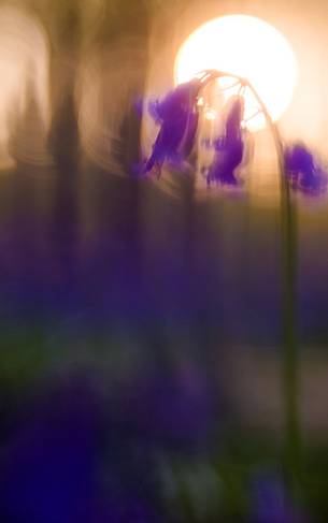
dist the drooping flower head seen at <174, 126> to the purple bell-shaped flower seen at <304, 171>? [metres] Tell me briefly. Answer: approx 0.030 meters
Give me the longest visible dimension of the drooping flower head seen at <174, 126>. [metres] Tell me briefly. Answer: Roughly 0.022 meters at its longest.
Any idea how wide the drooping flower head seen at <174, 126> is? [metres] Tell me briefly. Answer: About 0.010 meters, judging by the image.
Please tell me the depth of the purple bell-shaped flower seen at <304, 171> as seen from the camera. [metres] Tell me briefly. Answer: 0.213 meters.
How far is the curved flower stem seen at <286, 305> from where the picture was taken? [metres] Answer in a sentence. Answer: That's 0.216 meters.
